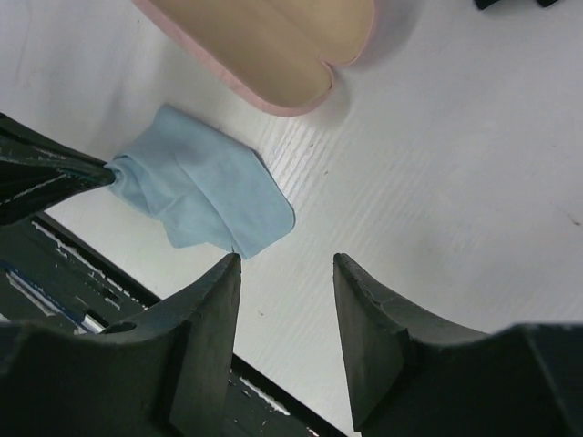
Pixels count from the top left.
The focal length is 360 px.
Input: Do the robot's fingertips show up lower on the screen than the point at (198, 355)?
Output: no
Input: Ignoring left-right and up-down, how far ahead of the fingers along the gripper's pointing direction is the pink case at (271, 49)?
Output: 15.2 cm
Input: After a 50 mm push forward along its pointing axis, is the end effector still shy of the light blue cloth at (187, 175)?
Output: yes
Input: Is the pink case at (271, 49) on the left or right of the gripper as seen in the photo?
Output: left
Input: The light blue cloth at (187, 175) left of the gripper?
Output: yes
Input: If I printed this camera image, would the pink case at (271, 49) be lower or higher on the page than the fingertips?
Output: higher
